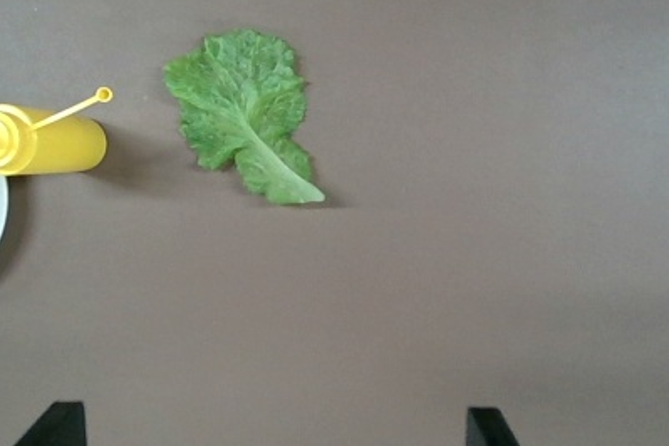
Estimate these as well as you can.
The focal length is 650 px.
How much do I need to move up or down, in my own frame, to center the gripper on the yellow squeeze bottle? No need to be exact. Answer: up by 2 in
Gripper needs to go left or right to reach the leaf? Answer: left
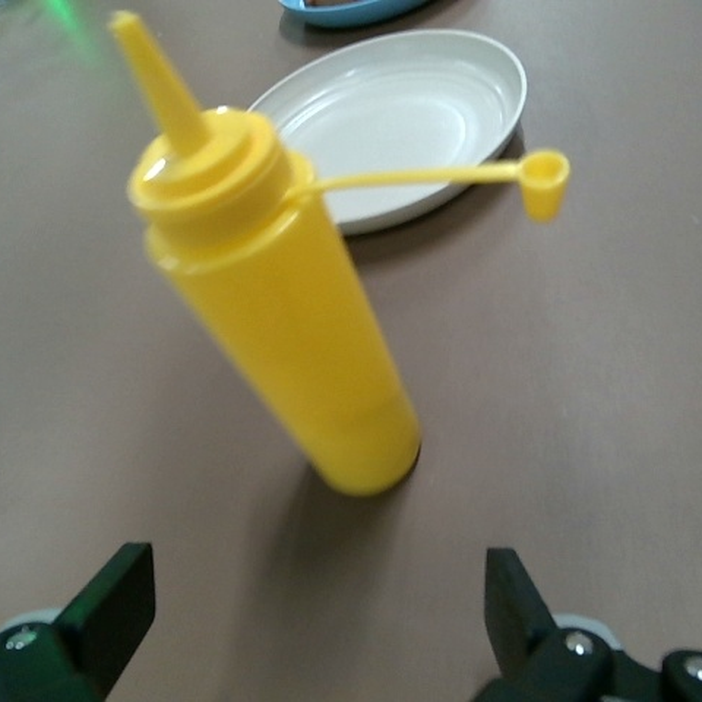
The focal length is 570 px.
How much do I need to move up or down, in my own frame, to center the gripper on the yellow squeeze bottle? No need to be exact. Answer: up by 3 in
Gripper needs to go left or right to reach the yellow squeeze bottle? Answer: left
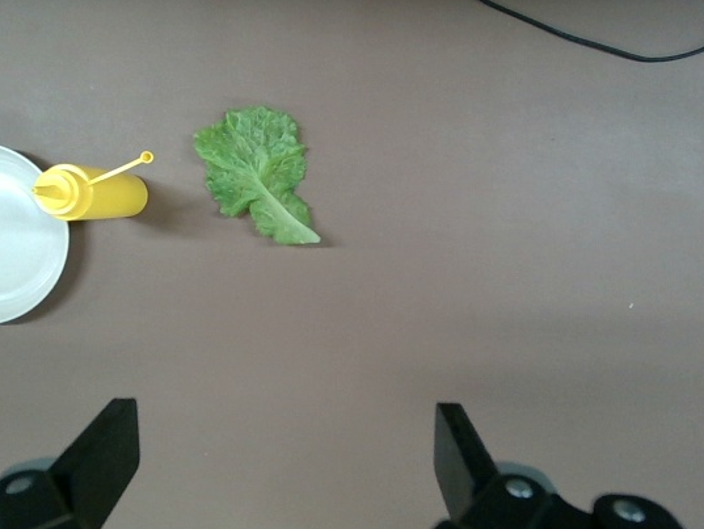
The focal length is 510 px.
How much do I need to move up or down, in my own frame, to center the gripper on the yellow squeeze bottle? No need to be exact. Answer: up by 2 in
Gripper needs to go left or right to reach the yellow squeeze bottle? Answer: left
